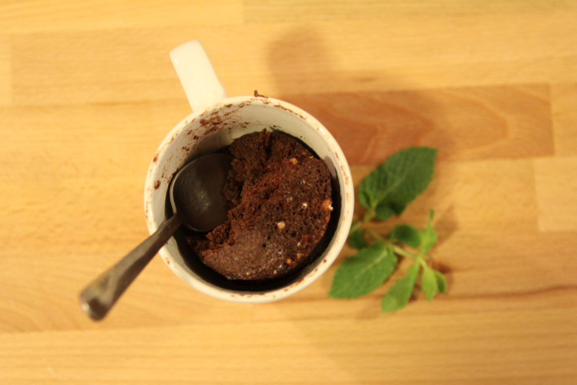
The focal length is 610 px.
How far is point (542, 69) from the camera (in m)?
0.34
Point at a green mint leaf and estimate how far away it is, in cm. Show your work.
Position in the image: (398, 181)
Edges: (366, 207), (435, 149)
Apparent size = √((435 − 366)² + (207 − 149)²) = 90 px
Real size ≈ 4.8 cm
Distance = focal length × real size / apparent size = 610 × 4.8 / 90 = 32.5 cm
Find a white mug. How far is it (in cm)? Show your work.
Position in the image: (220, 134)
Edges: (188, 42), (285, 296)
Apparent size = √((285 − 188)² + (296 − 42)²) = 272 px
Real size ≈ 11.5 cm
Distance = focal length × real size / apparent size = 610 × 11.5 / 272 = 25.8 cm
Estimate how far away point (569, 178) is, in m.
0.33
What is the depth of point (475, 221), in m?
0.33
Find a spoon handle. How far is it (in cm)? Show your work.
Position in the image: (124, 271)
Edges: (84, 311), (179, 217)
Apparent size = √((179 − 84)² + (311 − 217)²) = 134 px
Real size ≈ 4.7 cm
Distance = focal length × real size / apparent size = 610 × 4.7 / 134 = 21.4 cm
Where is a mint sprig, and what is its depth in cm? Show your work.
Position in the image: (392, 245)
Edges: (382, 310), (408, 148)
Apparent size = √((408 − 382)² + (310 − 148)²) = 164 px
Real size ≈ 8.6 cm
Distance = focal length × real size / apparent size = 610 × 8.6 / 164 = 32.0 cm
